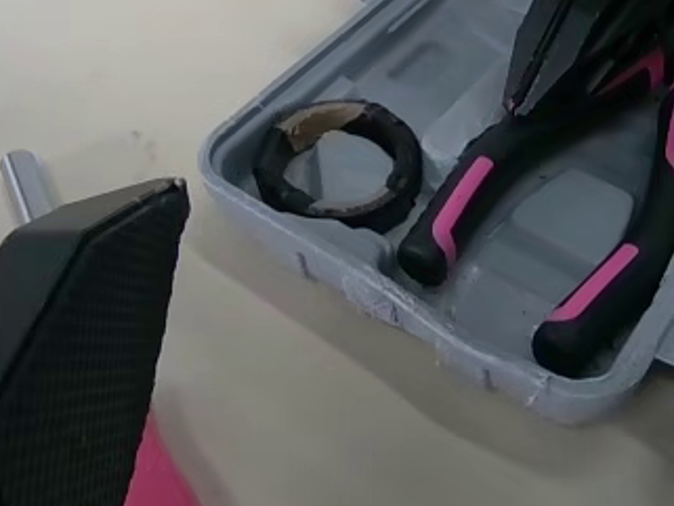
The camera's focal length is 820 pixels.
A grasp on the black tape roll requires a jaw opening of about 4.5 centimeters.
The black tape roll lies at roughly 22.9 centimeters from the camera.
